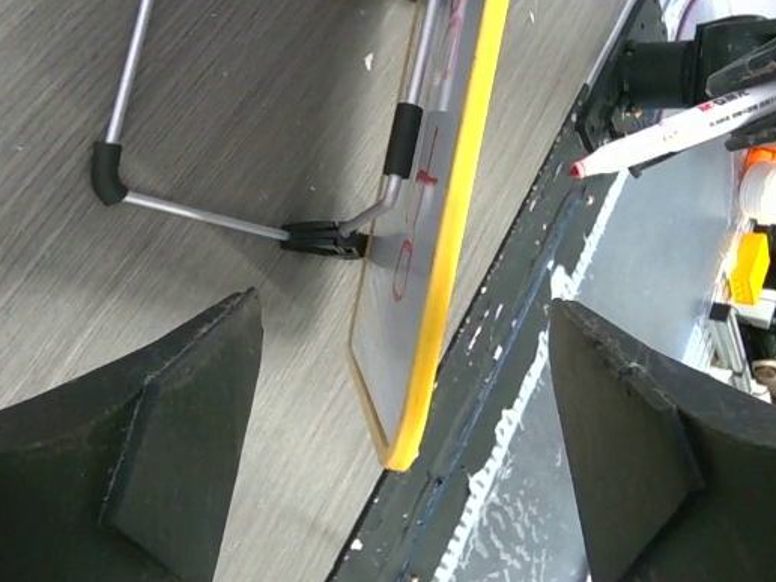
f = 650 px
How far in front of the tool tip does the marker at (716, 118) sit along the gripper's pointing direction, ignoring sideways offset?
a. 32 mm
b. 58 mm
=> b
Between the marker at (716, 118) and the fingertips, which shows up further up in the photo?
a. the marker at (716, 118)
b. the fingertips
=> a
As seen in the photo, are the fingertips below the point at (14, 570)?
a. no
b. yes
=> a
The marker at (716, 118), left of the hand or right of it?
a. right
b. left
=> a
